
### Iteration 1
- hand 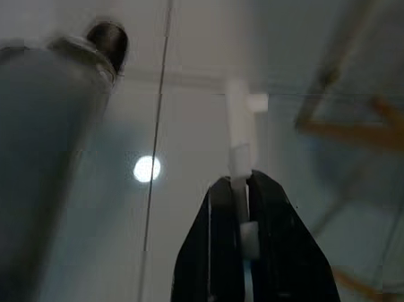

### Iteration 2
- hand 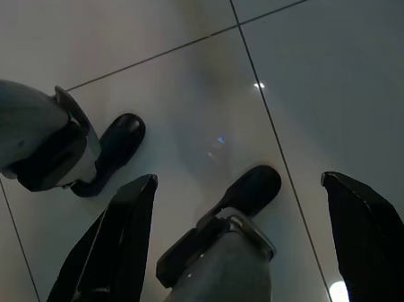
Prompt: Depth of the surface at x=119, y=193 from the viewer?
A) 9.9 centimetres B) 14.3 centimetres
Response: A

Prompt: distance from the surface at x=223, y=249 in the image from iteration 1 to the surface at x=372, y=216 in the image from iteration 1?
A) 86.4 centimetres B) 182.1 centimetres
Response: A

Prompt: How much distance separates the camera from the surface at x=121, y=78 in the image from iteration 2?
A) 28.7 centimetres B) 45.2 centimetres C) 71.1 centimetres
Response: C

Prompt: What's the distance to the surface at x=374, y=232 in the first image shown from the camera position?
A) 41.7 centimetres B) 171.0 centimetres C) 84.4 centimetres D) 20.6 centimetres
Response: C

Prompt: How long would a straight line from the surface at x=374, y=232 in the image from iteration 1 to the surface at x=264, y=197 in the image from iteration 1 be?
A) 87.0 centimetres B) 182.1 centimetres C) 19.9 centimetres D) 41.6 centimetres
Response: A

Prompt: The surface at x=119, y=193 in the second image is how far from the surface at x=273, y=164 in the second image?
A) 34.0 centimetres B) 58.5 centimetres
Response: B

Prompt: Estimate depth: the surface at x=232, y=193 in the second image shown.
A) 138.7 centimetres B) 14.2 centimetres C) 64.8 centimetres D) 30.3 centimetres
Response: C

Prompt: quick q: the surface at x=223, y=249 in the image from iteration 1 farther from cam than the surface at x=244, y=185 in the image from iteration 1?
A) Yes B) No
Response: B

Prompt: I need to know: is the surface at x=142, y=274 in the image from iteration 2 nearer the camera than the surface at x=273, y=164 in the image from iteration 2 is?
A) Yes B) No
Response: A

